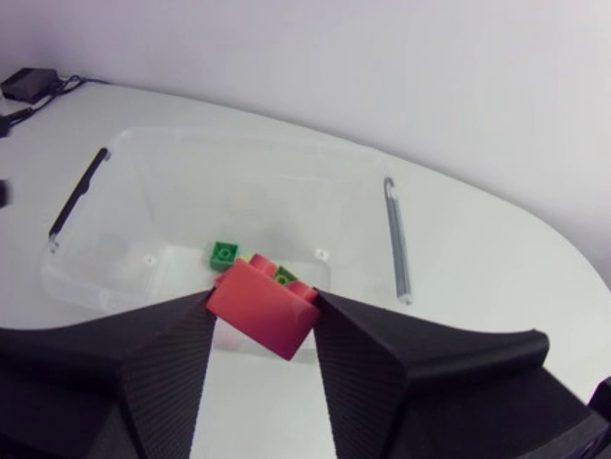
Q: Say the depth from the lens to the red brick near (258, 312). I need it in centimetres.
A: ~9.4 centimetres
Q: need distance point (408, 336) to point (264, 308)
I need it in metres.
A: ~0.049 metres
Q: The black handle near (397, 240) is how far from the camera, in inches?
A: ~10.2 inches
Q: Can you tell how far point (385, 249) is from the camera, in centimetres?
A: ~26.9 centimetres
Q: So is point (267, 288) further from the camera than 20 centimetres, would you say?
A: no
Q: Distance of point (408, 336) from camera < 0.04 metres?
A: no
